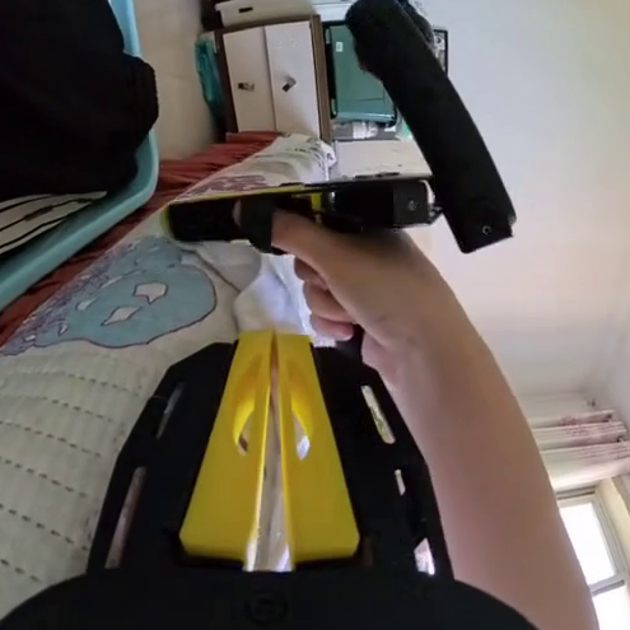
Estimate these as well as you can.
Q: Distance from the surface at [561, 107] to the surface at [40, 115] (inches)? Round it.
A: About 97 in.
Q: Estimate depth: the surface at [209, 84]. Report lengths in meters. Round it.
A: About 1.23 m.
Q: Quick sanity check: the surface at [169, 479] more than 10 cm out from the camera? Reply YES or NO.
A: NO.
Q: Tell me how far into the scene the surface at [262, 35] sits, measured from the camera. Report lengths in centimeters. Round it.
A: About 114 cm.
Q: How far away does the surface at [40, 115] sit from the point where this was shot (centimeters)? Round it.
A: About 19 cm.
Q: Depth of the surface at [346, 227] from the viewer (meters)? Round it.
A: About 0.17 m.
